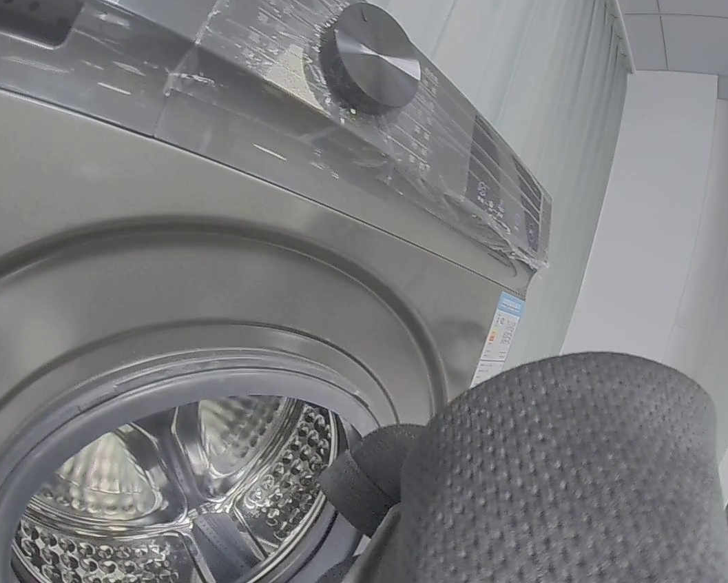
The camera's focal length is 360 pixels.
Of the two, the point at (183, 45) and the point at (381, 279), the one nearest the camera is the point at (183, 45).
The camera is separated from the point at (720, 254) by 172.8 cm.
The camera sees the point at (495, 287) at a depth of 33.3 cm.
